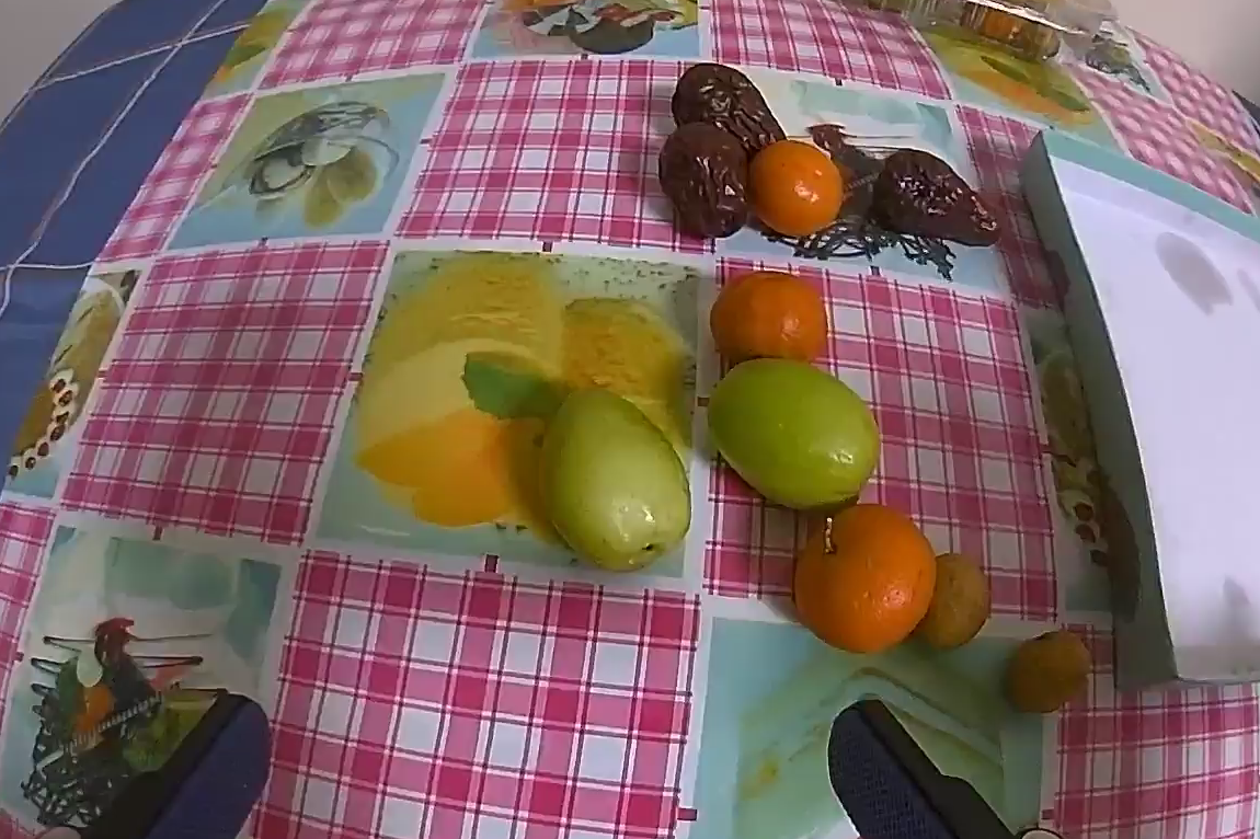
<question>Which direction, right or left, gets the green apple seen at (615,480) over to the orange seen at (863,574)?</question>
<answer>Right</answer>
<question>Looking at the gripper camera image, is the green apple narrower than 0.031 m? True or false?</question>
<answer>False</answer>
